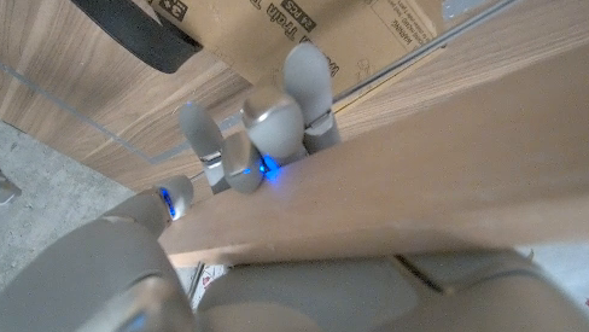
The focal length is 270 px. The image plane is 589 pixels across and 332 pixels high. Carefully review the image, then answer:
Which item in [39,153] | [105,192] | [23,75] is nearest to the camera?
[23,75]

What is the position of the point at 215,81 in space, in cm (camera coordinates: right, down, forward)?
(-11.2, -10.8, 37.1)

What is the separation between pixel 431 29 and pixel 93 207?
30.81 inches

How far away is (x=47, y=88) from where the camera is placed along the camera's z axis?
0.413m

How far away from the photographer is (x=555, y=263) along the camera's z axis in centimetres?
36.6

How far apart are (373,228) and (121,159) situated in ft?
2.228

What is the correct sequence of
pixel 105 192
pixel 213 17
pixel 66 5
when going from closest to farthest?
pixel 213 17
pixel 66 5
pixel 105 192

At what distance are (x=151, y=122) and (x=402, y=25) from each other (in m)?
0.416

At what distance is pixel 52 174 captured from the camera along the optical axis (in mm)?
577

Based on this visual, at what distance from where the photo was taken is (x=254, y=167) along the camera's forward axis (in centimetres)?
11.1

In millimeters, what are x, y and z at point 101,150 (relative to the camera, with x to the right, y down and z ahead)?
(-444, -34, 562)

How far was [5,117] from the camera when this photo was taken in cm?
50.2

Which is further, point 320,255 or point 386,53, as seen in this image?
point 386,53

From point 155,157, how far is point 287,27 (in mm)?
457

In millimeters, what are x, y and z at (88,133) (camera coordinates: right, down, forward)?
(-433, -64, 511)

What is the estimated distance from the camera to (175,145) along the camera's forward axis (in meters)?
0.510

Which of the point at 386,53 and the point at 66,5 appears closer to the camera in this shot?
the point at 386,53

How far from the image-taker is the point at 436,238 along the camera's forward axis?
59mm

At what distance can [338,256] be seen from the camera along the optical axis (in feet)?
0.237

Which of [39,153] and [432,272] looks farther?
[39,153]

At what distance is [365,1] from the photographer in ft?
0.685

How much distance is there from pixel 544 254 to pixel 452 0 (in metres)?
0.304

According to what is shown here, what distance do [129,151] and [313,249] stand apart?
606 mm
